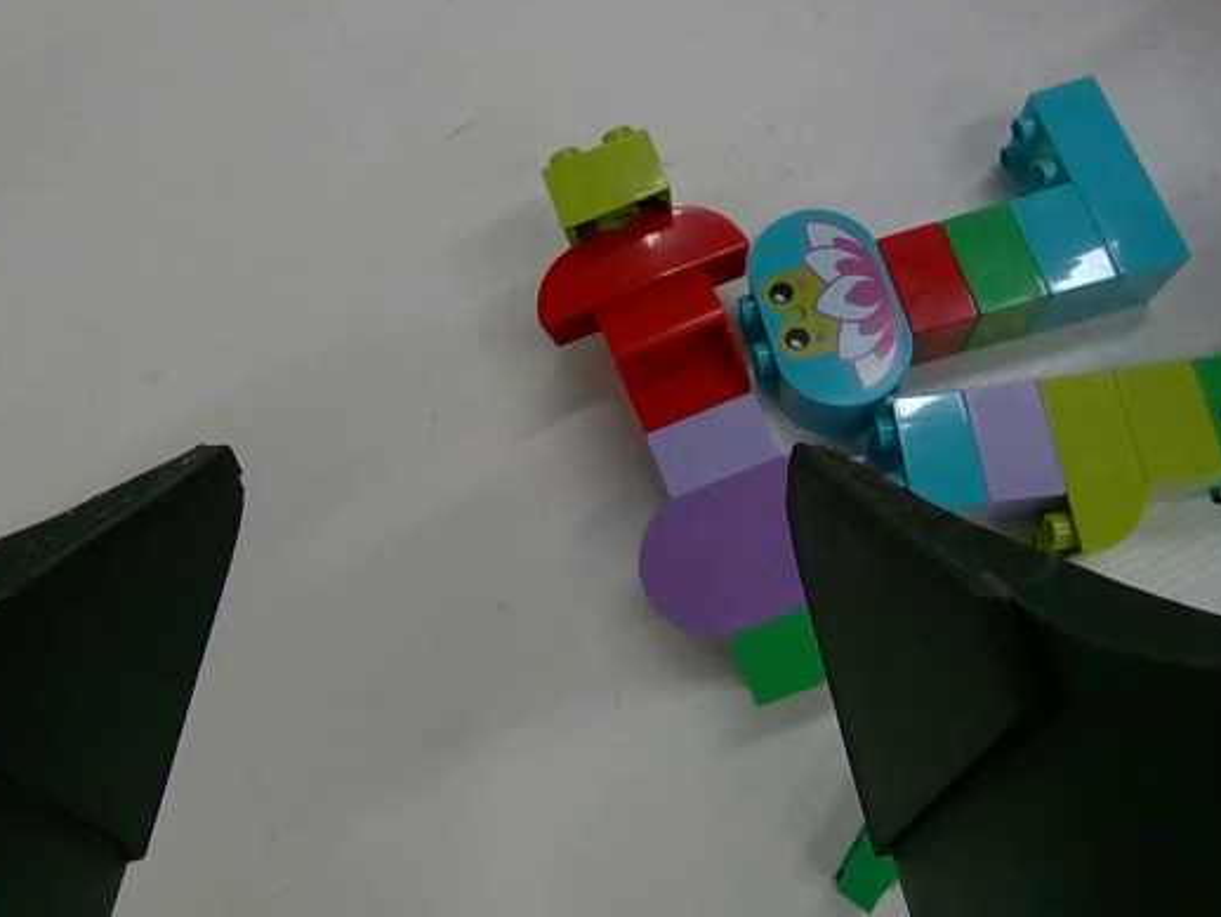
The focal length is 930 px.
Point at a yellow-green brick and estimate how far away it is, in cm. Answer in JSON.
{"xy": [1177, 444], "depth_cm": 23.3}
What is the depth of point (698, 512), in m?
0.248
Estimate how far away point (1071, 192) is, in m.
0.261
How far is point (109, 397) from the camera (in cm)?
35.0
